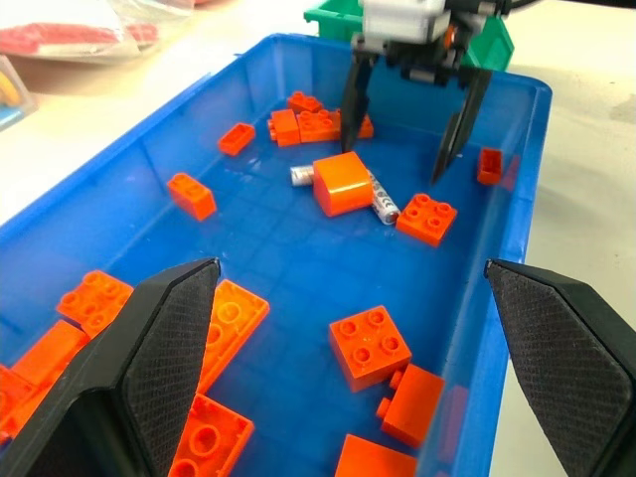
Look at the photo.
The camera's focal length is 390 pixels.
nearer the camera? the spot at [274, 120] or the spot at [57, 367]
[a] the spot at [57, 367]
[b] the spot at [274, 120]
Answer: [a] the spot at [57, 367]
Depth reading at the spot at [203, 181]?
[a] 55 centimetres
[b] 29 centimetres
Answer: [b] 29 centimetres
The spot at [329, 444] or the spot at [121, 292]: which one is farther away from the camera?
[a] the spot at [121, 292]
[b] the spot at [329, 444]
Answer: [a] the spot at [121, 292]
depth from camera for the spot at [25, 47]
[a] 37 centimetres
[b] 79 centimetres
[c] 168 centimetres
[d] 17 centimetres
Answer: [a] 37 centimetres
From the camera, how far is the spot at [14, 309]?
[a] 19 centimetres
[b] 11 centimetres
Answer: [a] 19 centimetres
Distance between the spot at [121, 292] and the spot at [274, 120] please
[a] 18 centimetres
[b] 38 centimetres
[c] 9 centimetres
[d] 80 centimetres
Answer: [a] 18 centimetres
